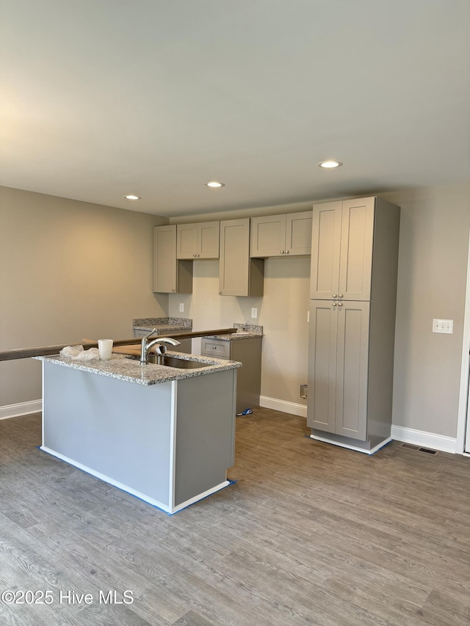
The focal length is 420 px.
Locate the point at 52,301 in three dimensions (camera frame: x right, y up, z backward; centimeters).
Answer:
(-204, 13, -473)

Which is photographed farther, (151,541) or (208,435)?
(208,435)

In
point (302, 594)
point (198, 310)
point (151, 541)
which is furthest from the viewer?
point (198, 310)

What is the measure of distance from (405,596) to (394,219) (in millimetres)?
2965

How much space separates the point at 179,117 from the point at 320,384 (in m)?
2.64

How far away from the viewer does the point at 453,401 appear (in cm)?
376

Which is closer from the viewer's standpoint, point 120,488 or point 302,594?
point 302,594

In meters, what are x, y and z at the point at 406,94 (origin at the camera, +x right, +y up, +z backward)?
(0.82, 1.04, -2.02)

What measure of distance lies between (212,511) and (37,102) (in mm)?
2603

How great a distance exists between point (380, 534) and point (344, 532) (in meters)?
0.21

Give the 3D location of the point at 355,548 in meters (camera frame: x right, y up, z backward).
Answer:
(0.67, -1.31, -2.35)

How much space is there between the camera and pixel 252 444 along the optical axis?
3887mm

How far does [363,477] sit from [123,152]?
3029mm

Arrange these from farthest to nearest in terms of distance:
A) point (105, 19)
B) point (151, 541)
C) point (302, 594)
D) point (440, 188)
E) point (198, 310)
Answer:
point (198, 310), point (440, 188), point (151, 541), point (302, 594), point (105, 19)

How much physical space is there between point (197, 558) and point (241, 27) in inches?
95.9

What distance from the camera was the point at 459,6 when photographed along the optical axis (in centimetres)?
139

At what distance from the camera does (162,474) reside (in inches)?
106

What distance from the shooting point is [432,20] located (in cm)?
147

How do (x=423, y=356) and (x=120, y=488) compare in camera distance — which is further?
(x=423, y=356)

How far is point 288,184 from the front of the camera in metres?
3.84

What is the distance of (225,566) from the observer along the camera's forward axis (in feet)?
7.11

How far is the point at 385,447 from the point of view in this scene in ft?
12.8

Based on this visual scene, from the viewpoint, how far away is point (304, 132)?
2551 millimetres
